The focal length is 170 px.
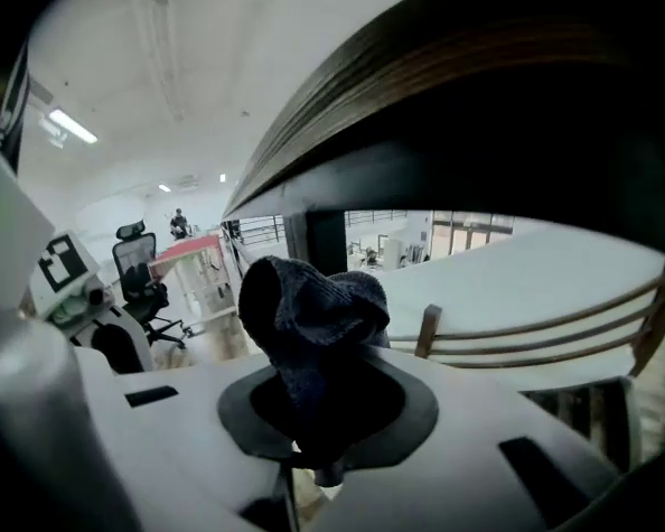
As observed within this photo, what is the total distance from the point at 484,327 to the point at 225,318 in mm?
2487

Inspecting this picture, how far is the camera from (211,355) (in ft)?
3.654

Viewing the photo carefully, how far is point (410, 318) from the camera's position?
6.140 ft

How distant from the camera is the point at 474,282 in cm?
120.6

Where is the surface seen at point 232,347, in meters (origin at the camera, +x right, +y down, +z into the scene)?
(-0.817, 0.664, 1.192)

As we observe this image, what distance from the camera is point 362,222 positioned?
6.085 meters

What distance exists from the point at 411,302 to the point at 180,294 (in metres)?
3.069

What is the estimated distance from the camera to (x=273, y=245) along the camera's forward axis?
4273 mm

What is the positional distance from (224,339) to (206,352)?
0.187 metres

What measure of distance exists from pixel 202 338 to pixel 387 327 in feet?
7.189

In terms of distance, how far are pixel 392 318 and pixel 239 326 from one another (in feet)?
5.912

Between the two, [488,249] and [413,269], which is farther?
[413,269]

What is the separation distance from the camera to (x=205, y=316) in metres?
1.468

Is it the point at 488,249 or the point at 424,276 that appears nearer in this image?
the point at 488,249

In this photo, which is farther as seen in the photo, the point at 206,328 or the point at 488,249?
the point at 206,328

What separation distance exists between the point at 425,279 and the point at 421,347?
791mm

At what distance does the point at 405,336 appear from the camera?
1960 mm

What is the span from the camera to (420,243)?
23.349 feet

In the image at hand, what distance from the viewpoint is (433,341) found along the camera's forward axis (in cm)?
160.6

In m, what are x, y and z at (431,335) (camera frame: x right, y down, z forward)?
(1.044, 0.739, 1.564)

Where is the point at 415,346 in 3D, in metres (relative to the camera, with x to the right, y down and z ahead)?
(1.007, 0.983, 1.815)
